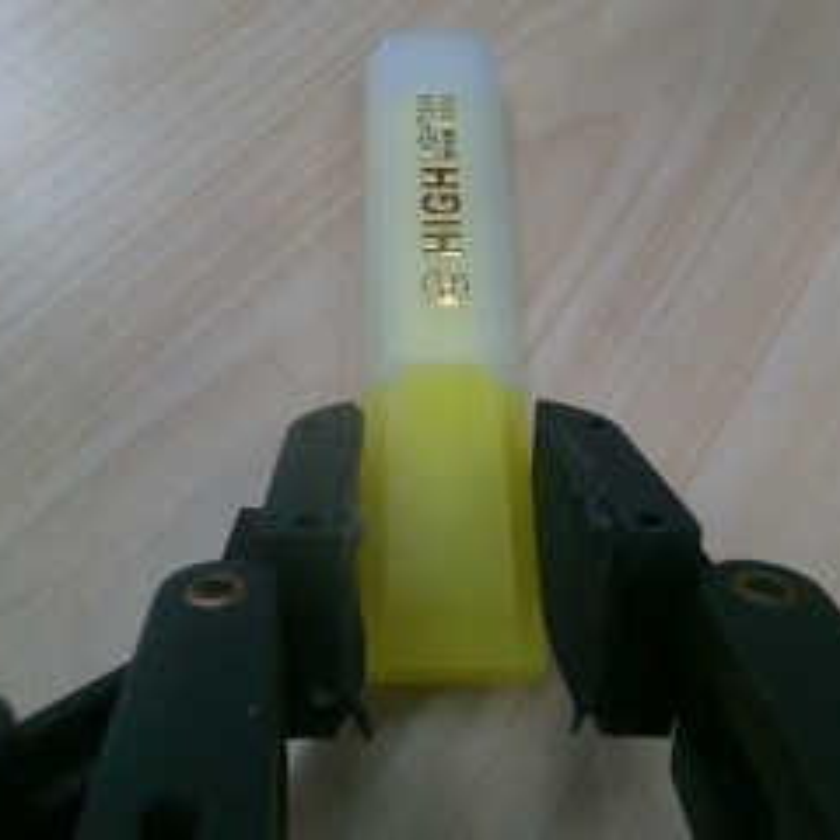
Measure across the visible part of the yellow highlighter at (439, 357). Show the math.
Physical size ≈ 2.0 cm
Endpoints: (366, 363), (519, 352)
Apparent size = sqrt((519 - 366)^2 + (363 - 352)^2) = 153 px
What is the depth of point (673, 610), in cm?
7.2
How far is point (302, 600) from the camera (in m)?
0.073
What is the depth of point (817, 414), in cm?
12.2
